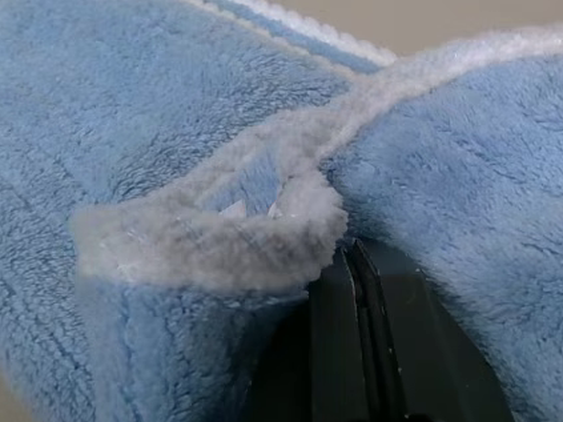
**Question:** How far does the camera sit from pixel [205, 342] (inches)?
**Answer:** Its depth is about 2.5in.

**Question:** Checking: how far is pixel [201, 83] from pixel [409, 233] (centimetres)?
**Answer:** approx 5.9cm

